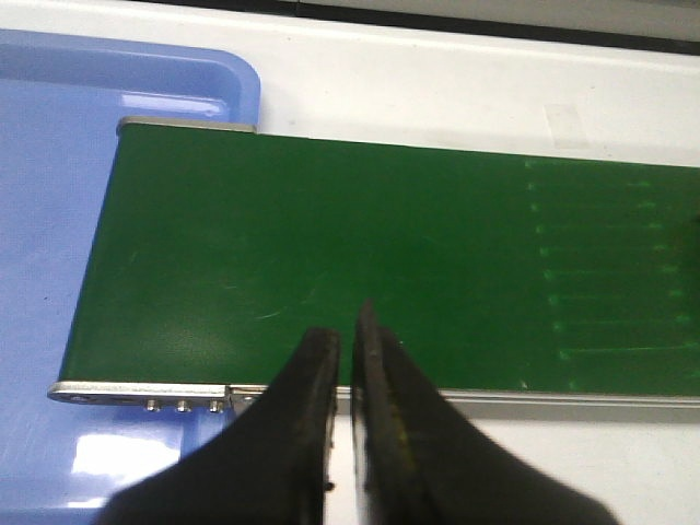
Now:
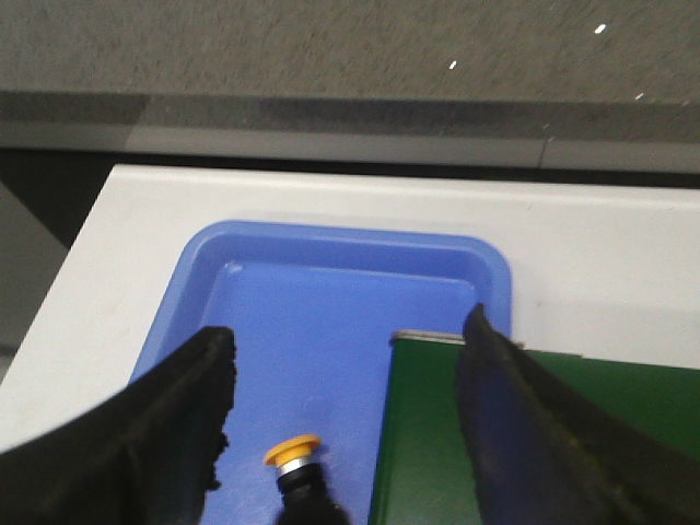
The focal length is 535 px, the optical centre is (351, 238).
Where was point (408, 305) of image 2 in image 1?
hidden
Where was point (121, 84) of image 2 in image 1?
out of view
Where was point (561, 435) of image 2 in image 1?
on the gripper
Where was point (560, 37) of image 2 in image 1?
out of view
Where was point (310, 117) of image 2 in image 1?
out of view
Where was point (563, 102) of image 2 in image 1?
out of view
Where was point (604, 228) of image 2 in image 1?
[355, 59]
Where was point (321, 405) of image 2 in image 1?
[50, 217]
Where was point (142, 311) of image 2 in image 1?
out of view
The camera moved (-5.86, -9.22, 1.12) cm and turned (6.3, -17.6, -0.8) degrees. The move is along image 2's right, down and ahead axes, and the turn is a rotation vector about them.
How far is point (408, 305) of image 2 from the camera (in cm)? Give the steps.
Match in image 1: hidden, so can't triangulate
Depth by eye ≈ 41.4 cm
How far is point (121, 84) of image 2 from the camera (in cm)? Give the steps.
Match in image 1: out of view, so can't triangulate
Depth by eye ≈ 46.6 cm
